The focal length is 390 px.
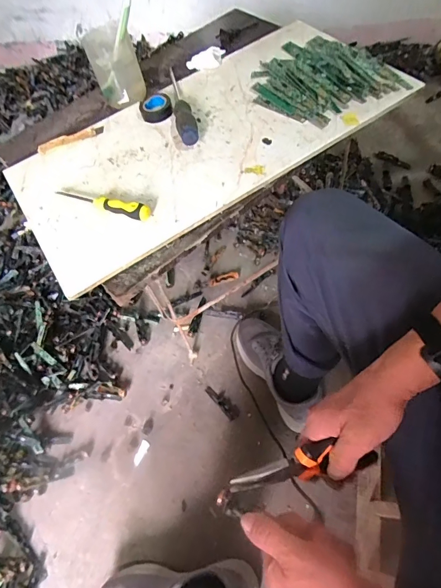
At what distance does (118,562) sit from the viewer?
0.689 m

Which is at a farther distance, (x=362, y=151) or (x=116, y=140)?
(x=362, y=151)

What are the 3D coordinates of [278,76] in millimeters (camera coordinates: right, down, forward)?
(92, -344, 611)

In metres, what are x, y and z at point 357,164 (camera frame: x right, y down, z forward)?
(0.364, -0.345, 1.028)

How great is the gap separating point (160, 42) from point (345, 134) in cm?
107.0

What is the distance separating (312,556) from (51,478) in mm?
650

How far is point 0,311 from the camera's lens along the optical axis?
3.020 feet

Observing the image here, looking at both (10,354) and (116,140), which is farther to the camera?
(10,354)

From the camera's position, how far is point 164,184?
551mm

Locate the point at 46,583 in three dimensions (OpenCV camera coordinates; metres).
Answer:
(-0.308, 0.511, 0.683)

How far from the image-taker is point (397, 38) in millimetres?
1051

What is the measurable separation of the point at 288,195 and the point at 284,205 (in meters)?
0.026

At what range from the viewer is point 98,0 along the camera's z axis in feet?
4.152

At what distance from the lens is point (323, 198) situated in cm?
47.0

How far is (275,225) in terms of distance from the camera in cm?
100.8

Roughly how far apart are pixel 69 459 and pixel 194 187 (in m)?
0.613

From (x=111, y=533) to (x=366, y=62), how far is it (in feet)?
2.995

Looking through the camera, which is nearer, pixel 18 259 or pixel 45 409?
pixel 45 409

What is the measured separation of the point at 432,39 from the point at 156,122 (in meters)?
0.866

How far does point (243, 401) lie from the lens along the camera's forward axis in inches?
31.91

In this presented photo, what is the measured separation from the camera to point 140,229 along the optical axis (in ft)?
1.692

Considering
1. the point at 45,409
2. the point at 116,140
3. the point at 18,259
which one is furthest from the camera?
the point at 18,259

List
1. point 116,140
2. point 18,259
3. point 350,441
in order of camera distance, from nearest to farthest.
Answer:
point 350,441 → point 116,140 → point 18,259
